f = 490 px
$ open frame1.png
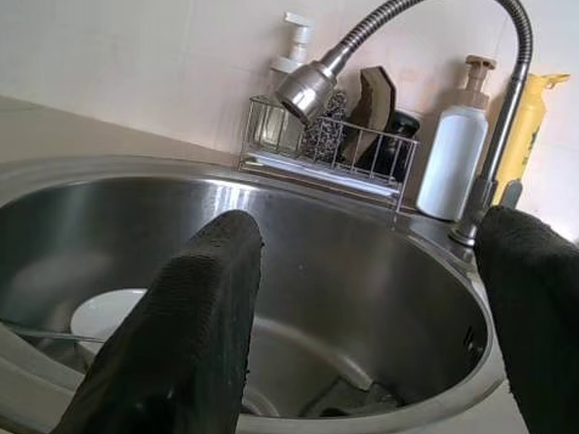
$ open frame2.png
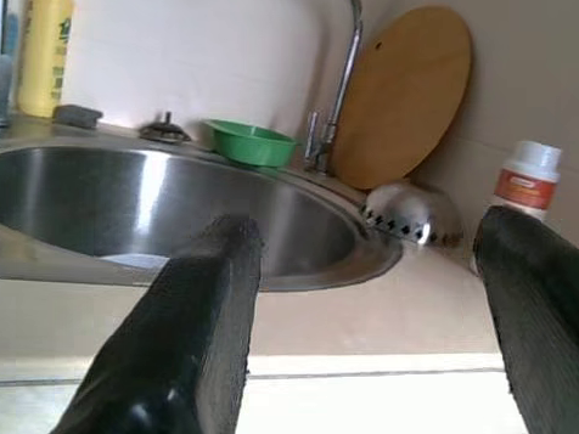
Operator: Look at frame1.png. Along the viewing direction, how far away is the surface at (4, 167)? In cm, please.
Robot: 41.4 cm.
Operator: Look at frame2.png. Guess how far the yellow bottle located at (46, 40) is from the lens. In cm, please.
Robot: 61.6 cm.
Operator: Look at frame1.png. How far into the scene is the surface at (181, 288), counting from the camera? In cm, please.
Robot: 6.9 cm.
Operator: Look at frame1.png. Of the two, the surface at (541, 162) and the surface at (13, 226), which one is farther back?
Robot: The surface at (541, 162).
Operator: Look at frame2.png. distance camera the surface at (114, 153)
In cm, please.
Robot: 61.5 cm.
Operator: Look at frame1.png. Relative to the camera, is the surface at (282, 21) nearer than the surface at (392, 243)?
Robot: No.
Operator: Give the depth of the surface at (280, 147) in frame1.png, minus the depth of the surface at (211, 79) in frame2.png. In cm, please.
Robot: -16.0 cm.
